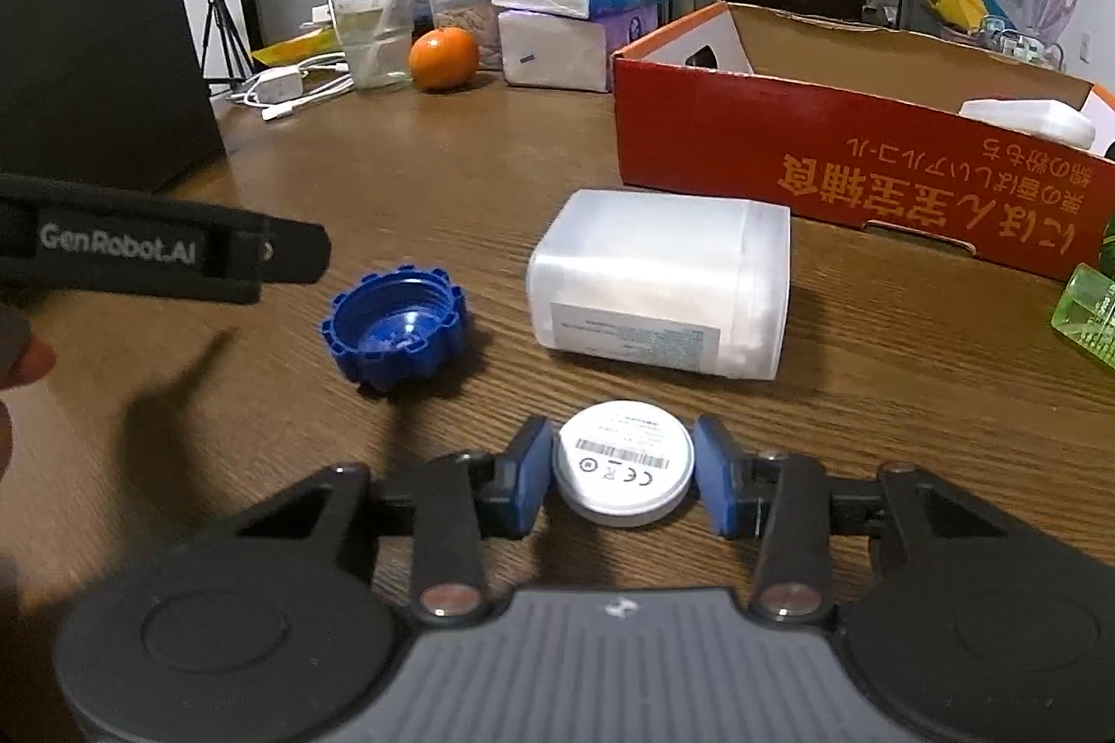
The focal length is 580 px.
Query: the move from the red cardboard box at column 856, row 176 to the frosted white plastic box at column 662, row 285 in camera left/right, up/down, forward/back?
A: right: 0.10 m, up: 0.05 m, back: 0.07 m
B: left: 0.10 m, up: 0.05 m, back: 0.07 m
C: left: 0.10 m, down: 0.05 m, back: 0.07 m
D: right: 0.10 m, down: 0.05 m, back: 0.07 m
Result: C
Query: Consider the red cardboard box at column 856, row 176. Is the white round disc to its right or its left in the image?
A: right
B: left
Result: B
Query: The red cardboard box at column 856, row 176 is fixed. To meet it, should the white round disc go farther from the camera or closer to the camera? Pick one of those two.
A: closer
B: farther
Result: B
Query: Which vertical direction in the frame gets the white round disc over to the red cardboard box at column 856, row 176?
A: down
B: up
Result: B
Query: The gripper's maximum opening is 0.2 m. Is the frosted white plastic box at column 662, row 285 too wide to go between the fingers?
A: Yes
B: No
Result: B
